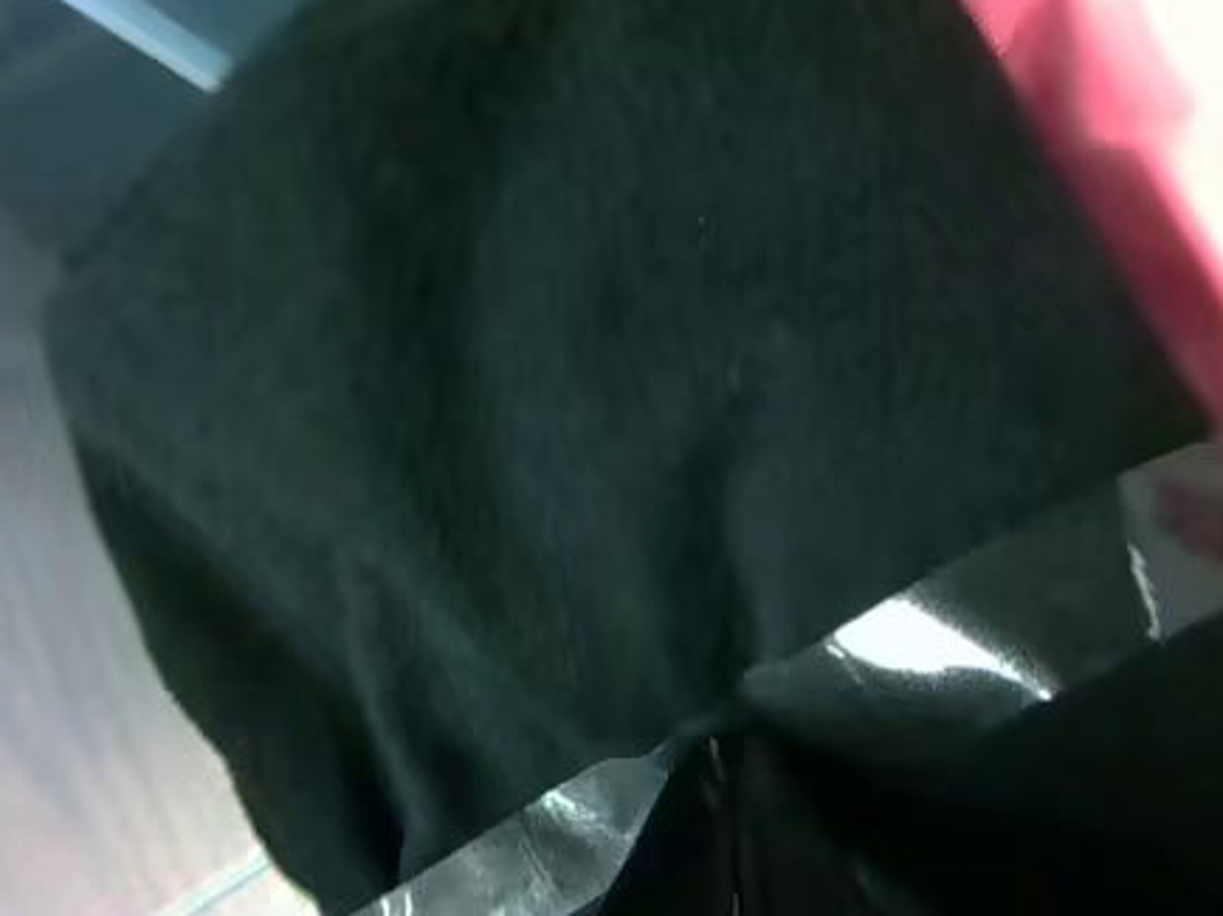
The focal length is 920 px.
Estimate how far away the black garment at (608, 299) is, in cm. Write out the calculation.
Physical span ≈ 13.2 cm
Edge pixels: (125, 575), (999, 77)
Span in the image = √((999 - 125)² + (575 - 77)²) = 1006 px
Distance from the camera = focal length · physical span / span in the image = 920 · 13.2 / 1006 = 12.1 cm
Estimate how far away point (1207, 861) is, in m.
0.102
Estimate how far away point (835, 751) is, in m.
0.106
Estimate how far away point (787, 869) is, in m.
0.066
